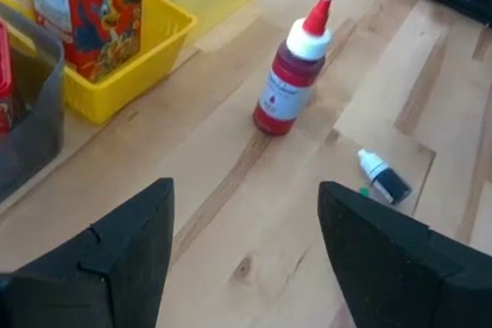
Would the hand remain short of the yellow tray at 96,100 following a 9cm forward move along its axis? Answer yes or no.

yes

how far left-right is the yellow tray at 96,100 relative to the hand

It's 8.8cm left.

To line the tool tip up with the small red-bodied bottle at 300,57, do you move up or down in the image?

In the picture, up.

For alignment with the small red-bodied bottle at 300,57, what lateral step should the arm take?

Approximately 4.8cm right.

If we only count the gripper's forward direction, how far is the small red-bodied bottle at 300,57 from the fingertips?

I'd say 16.2cm.

